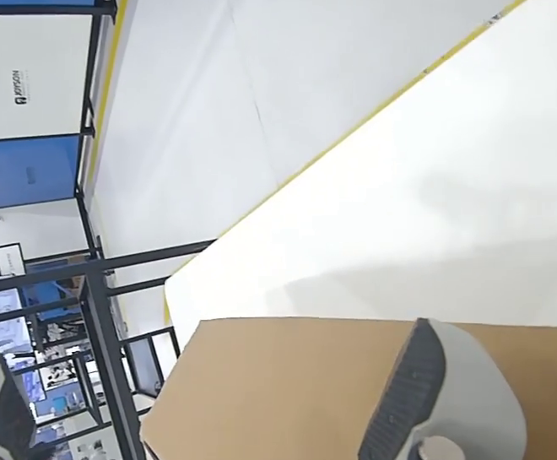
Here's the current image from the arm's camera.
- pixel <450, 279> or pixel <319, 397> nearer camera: pixel <319, 397>
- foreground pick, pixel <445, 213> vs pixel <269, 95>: pixel <445, 213>
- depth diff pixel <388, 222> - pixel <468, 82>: 0.055 m
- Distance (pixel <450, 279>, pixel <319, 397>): 0.110 m
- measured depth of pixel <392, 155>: 0.261 m
